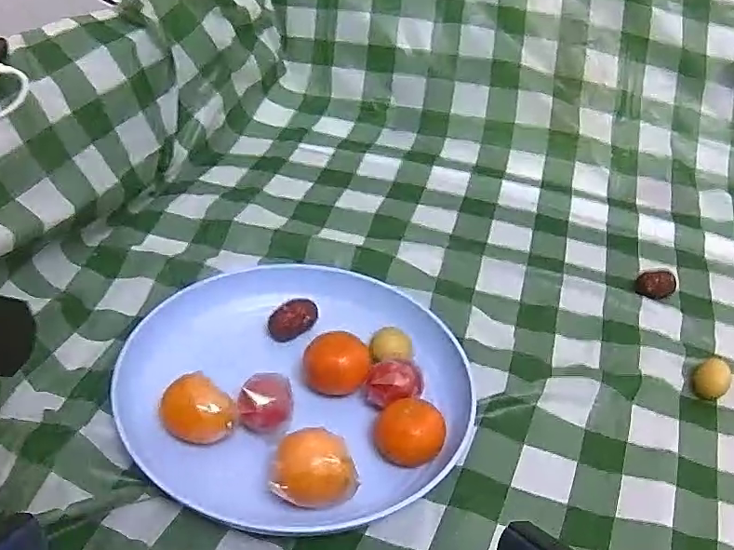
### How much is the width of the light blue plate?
194 mm

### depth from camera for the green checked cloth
575 mm

